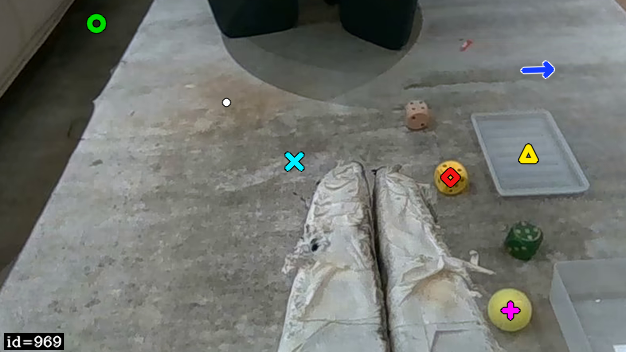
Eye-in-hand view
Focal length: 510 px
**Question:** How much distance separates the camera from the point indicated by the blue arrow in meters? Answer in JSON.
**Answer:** {"answer_m": 1.335}

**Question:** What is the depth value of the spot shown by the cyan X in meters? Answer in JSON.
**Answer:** {"answer_m": 1.140}

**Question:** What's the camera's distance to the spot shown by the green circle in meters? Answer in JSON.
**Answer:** {"answer_m": 1.746}

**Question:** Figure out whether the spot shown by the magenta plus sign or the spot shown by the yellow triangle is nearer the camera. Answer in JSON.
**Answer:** {"answer": "spot shown by the magenta plus sign"}

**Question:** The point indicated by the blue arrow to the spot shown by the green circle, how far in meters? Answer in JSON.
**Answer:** {"answer_m": 1.401}

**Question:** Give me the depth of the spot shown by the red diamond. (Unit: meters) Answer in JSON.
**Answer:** {"answer_m": 0.998}

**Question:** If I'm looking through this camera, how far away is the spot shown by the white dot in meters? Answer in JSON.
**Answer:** {"answer_m": 1.339}

